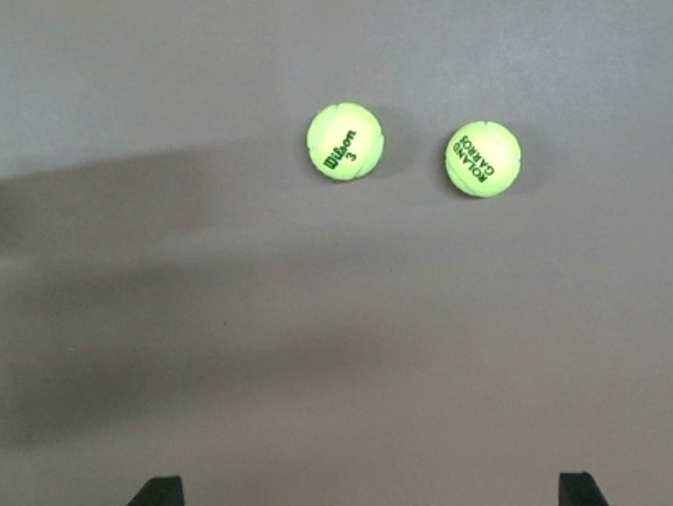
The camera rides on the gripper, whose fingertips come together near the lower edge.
(1) What left-right and up-down translation of the end effector aligns it with the yellow-green tennis ball at 481,148, leaving depth alone?
Solution: Right: 7.3 cm and up: 10.5 cm.
(2) How far forward, along the gripper's axis, is the yellow-green tennis ball at 481,148 from the tips of the jaws?
Solution: ~40.2 cm.
